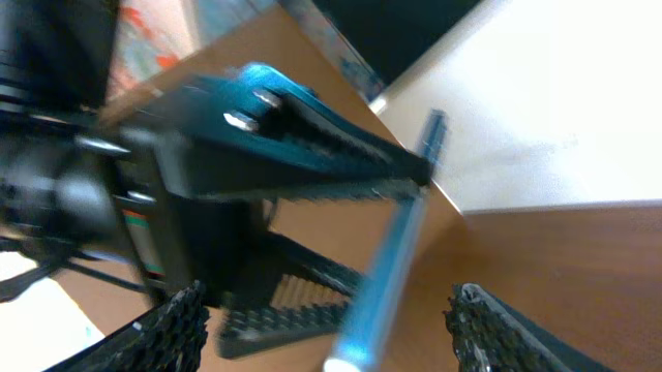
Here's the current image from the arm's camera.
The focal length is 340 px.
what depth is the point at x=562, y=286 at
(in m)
About 0.479 metres

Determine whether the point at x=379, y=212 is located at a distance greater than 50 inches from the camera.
No

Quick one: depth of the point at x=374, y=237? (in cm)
About 84.3 centimetres

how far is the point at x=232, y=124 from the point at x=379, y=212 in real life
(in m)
About 0.783 metres

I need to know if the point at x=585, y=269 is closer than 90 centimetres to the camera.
Yes

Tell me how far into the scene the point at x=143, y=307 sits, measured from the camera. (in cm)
About 67.2 centimetres

